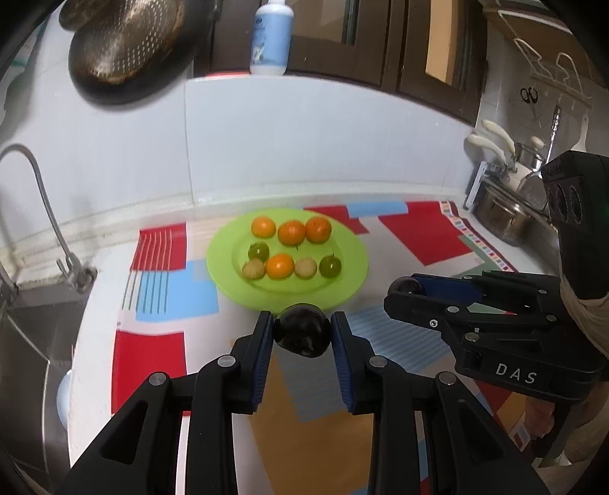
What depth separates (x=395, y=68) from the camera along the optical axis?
34.3cm

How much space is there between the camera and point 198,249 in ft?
1.063

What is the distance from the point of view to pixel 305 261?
11.20 inches

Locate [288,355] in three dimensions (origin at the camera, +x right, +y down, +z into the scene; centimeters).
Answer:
(-1.3, 9.6, 21.6)

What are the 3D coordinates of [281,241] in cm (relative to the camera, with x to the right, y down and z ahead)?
(-2.9, -2.4, 33.0)

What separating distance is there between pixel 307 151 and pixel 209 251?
226 millimetres

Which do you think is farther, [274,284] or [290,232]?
[290,232]

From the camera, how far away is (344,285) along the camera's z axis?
0.278 metres

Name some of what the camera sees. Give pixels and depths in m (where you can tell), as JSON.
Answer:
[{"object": "green plate", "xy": [225, 262], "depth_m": 0.289}, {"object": "pan", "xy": [126, 50]}, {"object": "dark plum", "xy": [302, 335], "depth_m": 0.107}, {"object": "colourful mat", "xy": [160, 342], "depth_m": 0.203}, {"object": "bottle", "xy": [272, 38]}]

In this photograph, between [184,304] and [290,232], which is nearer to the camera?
[184,304]

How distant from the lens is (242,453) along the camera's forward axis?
136mm

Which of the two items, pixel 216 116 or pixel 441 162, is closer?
pixel 216 116

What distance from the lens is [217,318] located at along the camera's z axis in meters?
0.241

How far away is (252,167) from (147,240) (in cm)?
20.6

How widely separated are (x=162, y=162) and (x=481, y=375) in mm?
411

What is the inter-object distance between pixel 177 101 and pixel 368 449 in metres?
0.460

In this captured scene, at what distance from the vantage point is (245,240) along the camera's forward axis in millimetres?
336

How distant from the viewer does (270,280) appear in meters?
0.285
